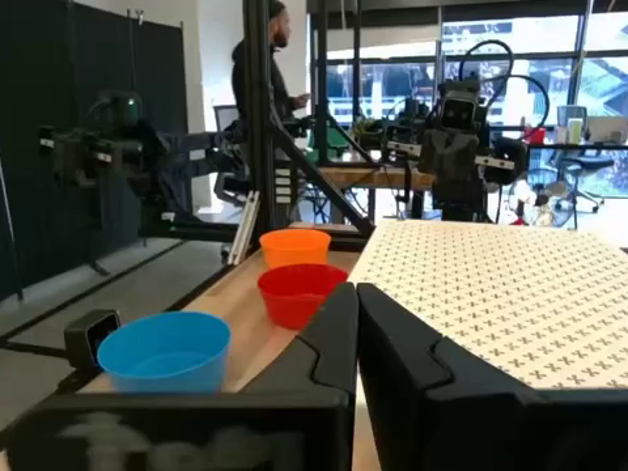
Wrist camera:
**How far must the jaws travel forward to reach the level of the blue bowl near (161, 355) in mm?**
269

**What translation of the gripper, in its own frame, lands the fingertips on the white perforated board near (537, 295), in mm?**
126 to the right, 77 down and 146 forward

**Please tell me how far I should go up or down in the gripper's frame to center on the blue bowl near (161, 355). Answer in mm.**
215 down

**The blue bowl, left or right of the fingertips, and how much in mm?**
179 to the left

